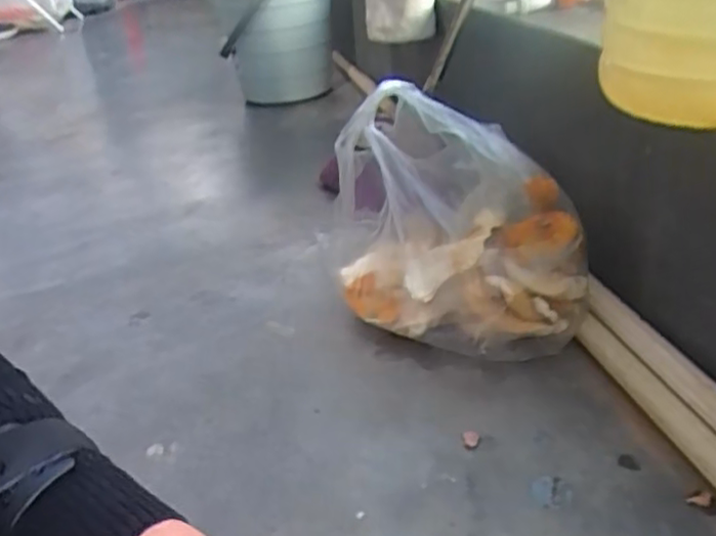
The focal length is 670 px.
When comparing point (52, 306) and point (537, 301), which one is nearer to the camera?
point (537, 301)

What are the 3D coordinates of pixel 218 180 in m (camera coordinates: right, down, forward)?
(-0.242, -0.152, 1.165)

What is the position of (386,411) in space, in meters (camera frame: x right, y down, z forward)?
(0.027, 0.135, 0.634)

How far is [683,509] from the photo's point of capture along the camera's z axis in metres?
0.503

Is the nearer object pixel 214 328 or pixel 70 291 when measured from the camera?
pixel 214 328

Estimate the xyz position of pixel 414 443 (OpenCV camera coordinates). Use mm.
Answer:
(49, 153, 586)

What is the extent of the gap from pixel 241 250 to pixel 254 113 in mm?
623

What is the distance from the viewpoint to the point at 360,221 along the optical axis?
709 millimetres

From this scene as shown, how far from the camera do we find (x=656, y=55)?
434 mm

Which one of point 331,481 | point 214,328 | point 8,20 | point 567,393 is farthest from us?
point 8,20

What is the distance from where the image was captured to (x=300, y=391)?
0.652 m

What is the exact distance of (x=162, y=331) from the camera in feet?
2.500

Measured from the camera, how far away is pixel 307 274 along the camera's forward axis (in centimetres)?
86.0

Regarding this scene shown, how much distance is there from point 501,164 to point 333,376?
0.894ft

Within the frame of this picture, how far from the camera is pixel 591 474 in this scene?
53.8 cm

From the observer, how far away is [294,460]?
57.3 cm

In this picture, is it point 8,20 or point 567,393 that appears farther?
point 8,20

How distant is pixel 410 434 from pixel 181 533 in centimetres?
37.8

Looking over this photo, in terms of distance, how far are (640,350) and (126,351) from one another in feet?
1.740

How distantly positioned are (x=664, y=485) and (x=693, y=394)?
76 mm

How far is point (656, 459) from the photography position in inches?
21.56

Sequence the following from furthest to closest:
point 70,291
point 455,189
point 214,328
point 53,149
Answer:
point 53,149
point 70,291
point 214,328
point 455,189

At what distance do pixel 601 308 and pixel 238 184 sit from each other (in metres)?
0.687
